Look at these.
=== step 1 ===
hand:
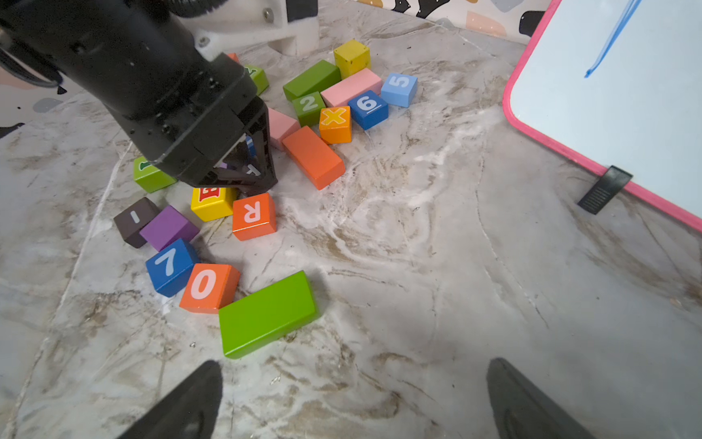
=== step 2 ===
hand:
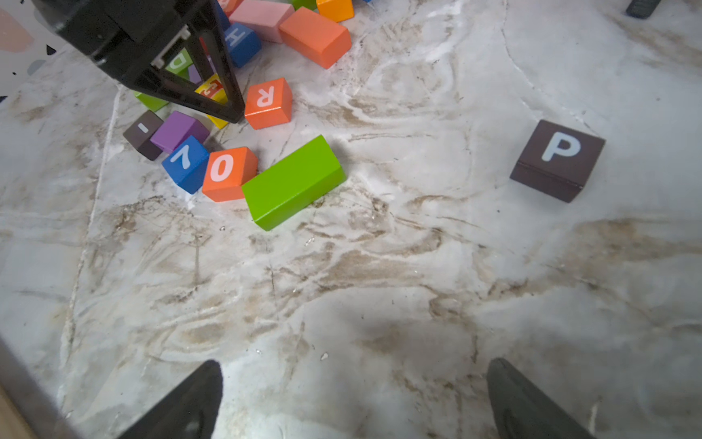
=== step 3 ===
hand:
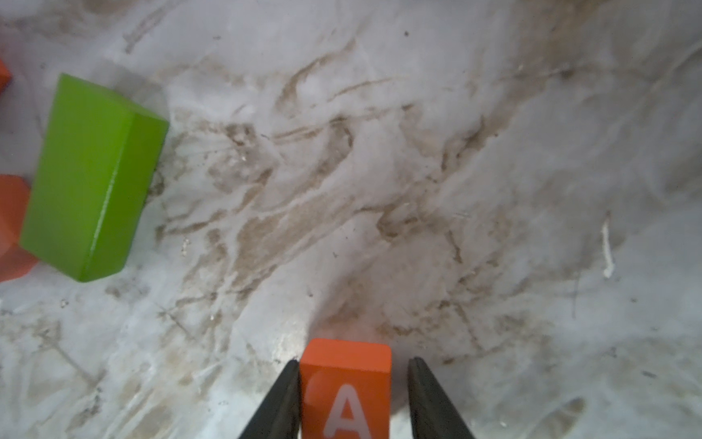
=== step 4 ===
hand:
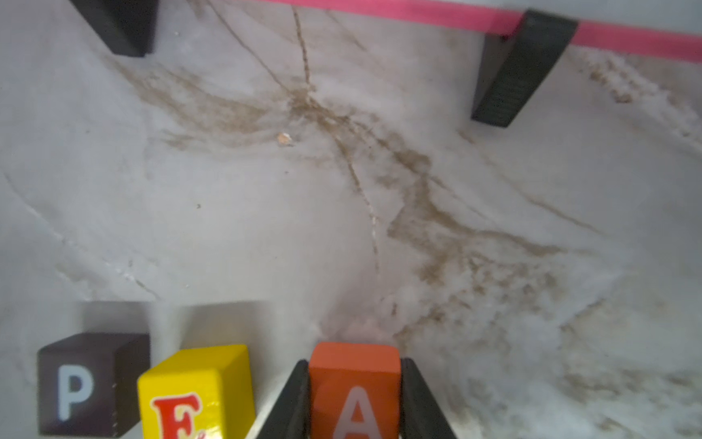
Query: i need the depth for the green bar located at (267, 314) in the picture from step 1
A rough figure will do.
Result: 7 inches.
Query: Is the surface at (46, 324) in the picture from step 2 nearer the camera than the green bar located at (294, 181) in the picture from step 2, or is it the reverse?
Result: The green bar located at (294, 181) in the picture from step 2.
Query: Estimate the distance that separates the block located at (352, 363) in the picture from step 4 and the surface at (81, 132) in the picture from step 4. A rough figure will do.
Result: 5 inches.
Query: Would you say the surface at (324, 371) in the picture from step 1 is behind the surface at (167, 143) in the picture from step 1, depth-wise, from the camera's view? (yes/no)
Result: Yes.
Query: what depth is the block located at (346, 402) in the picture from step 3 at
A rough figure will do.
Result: 3 inches.
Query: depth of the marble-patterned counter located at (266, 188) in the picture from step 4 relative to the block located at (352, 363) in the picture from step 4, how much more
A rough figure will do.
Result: 1 inch.
